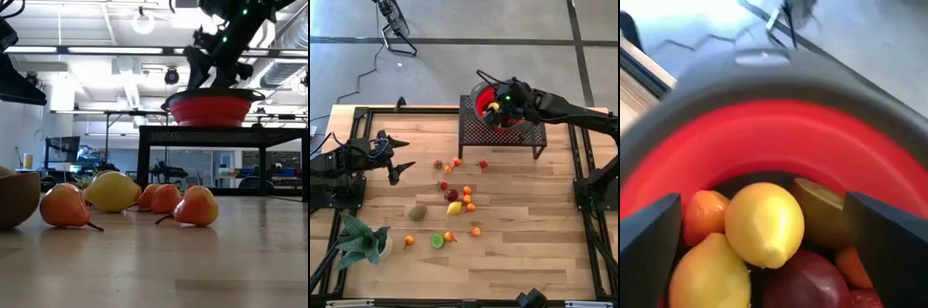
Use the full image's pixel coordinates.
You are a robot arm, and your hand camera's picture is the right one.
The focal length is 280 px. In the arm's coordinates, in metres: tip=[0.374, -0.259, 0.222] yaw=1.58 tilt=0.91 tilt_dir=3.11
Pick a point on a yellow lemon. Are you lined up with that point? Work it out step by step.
Yellow lemon: at (764, 224)
Going straight down, the gripper lands at: (761, 222)
Offset right in the picture ≈ 0.002 m
Offset up in the picture ≈ -0.001 m
Picture right, in the arm's axes = (cos(yaw), sin(yaw)) = (cos(1.58), sin(1.58)) = (-0.009, 1.000)
Picture up, in the arm's axes = (-sin(yaw), cos(yaw)) = (-1.000, -0.009)
Move = offset right * picture right + offset up * picture up = 0.002 * (-0.009, 1.000) + (-0.001) * (-1.000, -0.009) = (0.001, 0.002) m
New position = tip + move = (0.374, -0.259) + (0.001, 0.002) = (0.375, -0.257) m
Distance to move = sqrt(0.001^2 + 0.002^2) = 0.002 m
Lined up (within 0.02 m)? 0.002 < 0.02, so yes
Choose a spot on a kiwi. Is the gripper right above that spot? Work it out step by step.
Kiwi: at (822, 210)
Going straight down, the gripper lands at: (761, 222)
Offset right in the picture ≈ 0.039 m
Offset up in the picture ≈ 0.015 m
Picture right, in the arm's axes = (cos(yaw), sin(yaw)) = (cos(1.58), sin(1.58)) = (-0.009, 1.000)
Picture up, in the arm's axes = (-sin(yaw), cos(yaw)) = (-1.000, -0.009)
Move = offset right * picture right + offset up * picture up = 0.039 * (-0.009, 1.000) + 0.015 * (-1.000, -0.009) = (-0.015, 0.039) m
New position = tip + move = (0.374, -0.259) + (-0.015, 0.039) = (0.359, -0.220) m
Distance to move = sqrt((-0.015)^2 + 0.039^2) = 0.042 m
Lined up (within 0.02 m)? 0.042 >= 0.02, so no
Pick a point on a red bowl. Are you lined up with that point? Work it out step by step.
Red bowl: at (718, 150)
Going straight down, the gripper lands at: (761, 222)
Offset right in the picture ≈ -0.023 m
Offset up in the picture ≈ 0.048 m
Picture right, in the arm's axes = (cos(yaw), sin(yaw)) = (cos(1.58), sin(1.58)) = (-0.009, 1.000)
Picture up, in the arm's axes = (-sin(yaw), cos(yaw)) = (-1.000, -0.009)
Move = offset right * picture right + offset up * picture up = -0.023 * (-0.009, 1.000) + 0.048 * (-1.000, -0.009) = (-0.048, -0.023) m
New position = tip + move = (0.374, -0.259) + (-0.048, -0.023) = (0.326, -0.282) m
Distance to move = sqrt((-0.048)^2 + (-0.023)^2) = 0.053 m
Lined up (within 0.02 m)? 0.053 >= 0.02, so no
